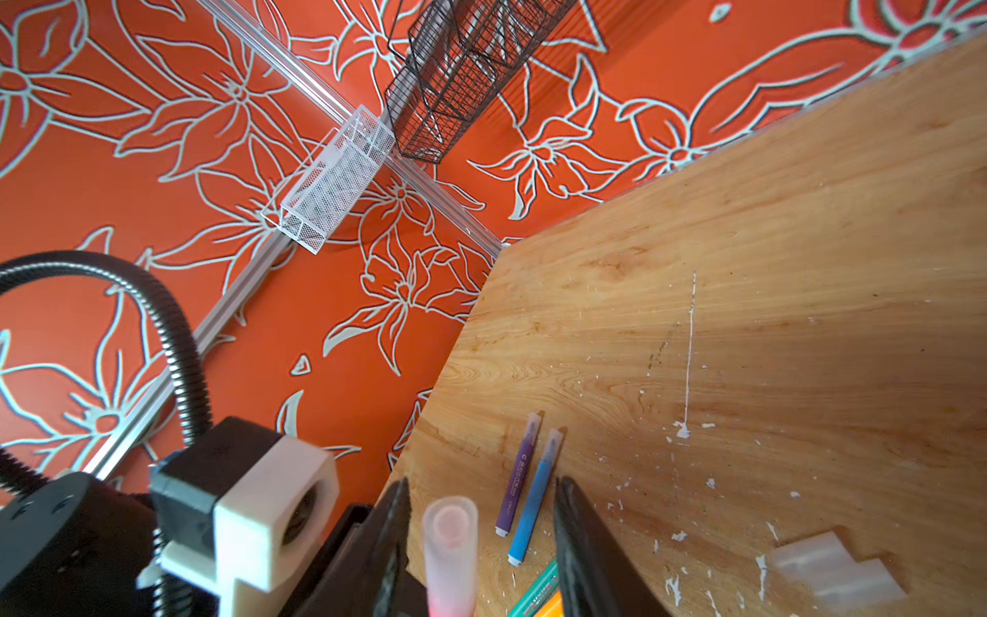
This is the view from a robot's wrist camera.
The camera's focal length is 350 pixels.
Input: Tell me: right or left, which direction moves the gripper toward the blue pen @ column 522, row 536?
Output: right
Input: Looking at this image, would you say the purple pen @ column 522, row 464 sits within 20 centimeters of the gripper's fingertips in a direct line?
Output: No
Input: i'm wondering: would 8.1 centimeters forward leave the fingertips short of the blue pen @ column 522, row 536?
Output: Yes
